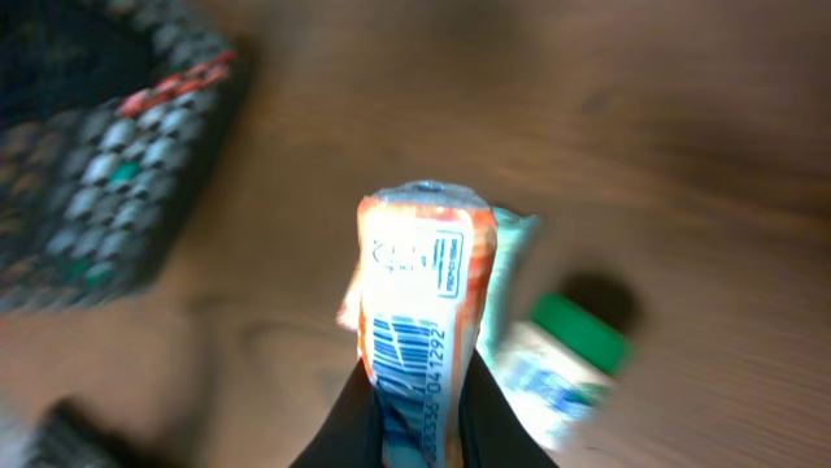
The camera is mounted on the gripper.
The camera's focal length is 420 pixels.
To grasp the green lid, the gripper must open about one inch.
